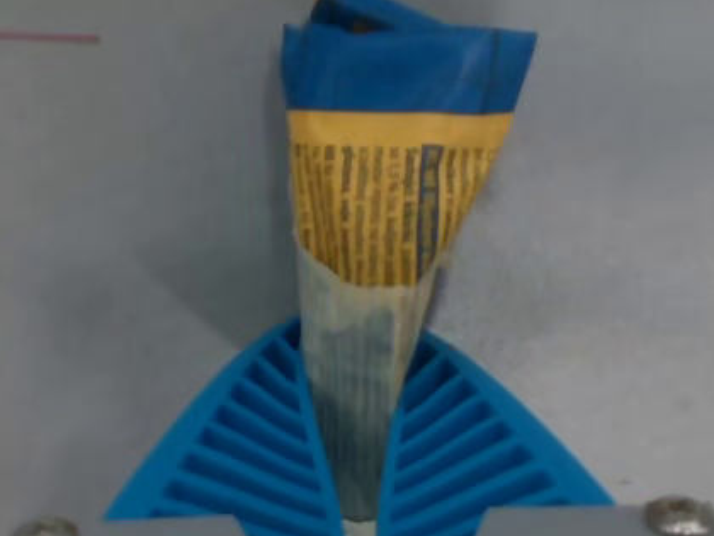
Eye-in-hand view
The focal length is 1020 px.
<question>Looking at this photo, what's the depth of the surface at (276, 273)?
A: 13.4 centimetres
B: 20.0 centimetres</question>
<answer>B</answer>
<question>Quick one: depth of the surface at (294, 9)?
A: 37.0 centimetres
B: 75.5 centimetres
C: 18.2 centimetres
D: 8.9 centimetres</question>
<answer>C</answer>
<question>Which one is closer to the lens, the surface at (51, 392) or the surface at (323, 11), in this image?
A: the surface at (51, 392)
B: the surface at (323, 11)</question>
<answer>B</answer>
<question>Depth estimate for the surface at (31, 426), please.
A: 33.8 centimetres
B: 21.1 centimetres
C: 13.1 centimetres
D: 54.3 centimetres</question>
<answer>B</answer>
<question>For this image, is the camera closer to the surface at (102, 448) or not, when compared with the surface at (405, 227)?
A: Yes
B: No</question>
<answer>B</answer>
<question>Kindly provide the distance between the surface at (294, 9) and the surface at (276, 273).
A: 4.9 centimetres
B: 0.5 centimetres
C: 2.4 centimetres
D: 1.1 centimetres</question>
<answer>A</answer>
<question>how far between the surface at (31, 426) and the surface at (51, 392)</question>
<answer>0.9 centimetres</answer>
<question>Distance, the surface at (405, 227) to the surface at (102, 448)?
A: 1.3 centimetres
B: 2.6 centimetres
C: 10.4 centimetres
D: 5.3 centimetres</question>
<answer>C</answer>
